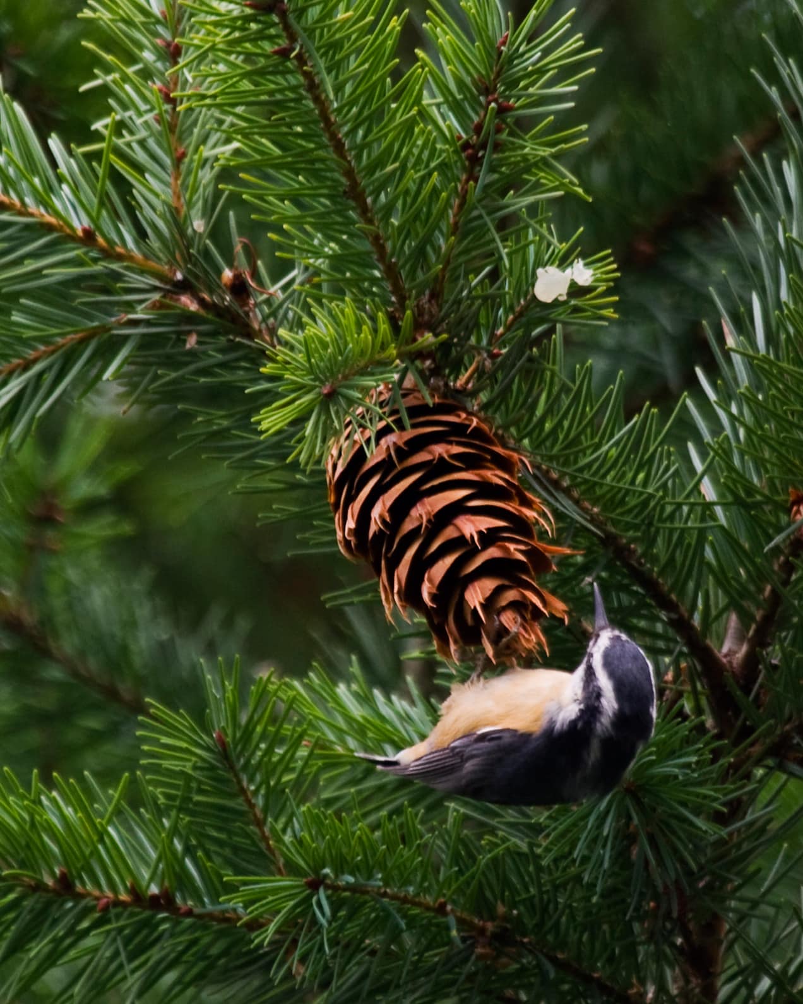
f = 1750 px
the brown pine cone at (x=447, y=527) long side (centimetres): 7.6
the brown pine cone at (x=447, y=527) distance to camera (centimetres): 48.4
width across the bird at (x=541, y=728) (centimetres): 4.4
width across the brown pine cone at (x=447, y=527) (centimetres): 5.1
depth of the bird at (x=541, y=728) (centimetres): 56.6
